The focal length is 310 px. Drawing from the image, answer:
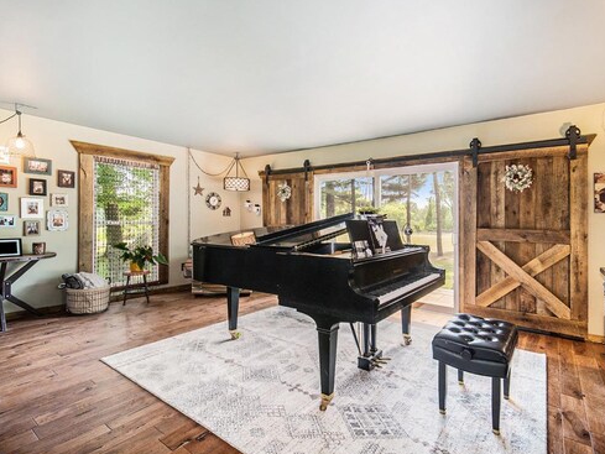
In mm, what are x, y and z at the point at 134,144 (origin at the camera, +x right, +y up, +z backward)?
(-2770, 1404, -5541)

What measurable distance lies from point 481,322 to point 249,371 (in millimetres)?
1970

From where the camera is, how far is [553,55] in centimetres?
218

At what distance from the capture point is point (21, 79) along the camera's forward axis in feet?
11.0

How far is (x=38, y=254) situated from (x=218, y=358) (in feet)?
10.4

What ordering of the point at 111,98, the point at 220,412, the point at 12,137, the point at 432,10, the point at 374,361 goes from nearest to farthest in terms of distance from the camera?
the point at 432,10, the point at 220,412, the point at 374,361, the point at 111,98, the point at 12,137

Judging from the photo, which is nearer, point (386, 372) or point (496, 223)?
point (386, 372)

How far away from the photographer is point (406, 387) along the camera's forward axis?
240 cm

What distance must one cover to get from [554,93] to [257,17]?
295cm

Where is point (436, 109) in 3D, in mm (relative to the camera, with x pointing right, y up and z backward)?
(1600, 1392, -3484)

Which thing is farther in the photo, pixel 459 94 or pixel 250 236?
pixel 250 236

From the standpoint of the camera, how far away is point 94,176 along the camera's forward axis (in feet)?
17.1

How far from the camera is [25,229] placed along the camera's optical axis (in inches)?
183

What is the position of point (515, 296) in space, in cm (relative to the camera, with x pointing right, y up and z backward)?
(268, -86, -362)

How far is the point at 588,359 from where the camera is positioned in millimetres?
2759

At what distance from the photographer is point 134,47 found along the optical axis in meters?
2.57

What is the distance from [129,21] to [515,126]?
406 centimetres

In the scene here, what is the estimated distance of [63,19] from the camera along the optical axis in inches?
88.7

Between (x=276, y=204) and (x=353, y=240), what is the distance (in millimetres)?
4000

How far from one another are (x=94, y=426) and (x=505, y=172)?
460 centimetres

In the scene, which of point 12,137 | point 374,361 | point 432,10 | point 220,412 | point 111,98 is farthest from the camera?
point 12,137

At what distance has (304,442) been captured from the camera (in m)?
1.89

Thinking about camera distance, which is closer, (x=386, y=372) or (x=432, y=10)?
(x=432, y=10)
